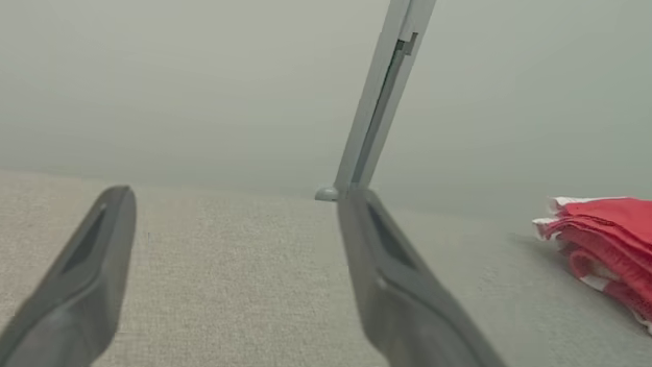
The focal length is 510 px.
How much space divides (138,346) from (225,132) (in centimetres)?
49.1

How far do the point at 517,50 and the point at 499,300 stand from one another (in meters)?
0.51

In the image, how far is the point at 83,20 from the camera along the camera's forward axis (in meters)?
0.62

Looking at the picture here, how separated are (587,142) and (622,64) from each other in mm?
139

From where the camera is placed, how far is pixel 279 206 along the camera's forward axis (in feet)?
1.63

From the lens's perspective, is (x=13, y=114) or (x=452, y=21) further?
(x=452, y=21)

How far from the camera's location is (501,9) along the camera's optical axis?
779 mm

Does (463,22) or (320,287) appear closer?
(320,287)

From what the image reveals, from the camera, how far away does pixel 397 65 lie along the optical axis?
781 millimetres

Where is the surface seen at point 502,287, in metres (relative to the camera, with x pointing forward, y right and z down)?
(0.458, 0.141, 0.083)

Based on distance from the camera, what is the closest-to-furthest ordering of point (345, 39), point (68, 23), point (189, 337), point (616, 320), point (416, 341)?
1. point (416, 341)
2. point (189, 337)
3. point (616, 320)
4. point (68, 23)
5. point (345, 39)

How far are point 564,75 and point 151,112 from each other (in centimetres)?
64.3

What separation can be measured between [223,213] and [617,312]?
1.097 ft

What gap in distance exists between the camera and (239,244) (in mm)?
411

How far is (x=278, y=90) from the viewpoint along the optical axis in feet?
2.42

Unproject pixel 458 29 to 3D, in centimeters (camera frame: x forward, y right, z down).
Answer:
(77.9, 19.3, -22.7)

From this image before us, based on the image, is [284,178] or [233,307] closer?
[233,307]

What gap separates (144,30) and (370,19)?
1.030ft

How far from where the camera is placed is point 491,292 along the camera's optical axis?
442 millimetres

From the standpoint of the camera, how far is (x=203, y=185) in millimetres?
781

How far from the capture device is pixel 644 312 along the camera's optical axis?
0.46m

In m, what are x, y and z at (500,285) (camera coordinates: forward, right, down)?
(0.460, 0.140, 0.082)

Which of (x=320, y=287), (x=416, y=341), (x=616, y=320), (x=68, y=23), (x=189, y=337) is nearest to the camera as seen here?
(x=416, y=341)
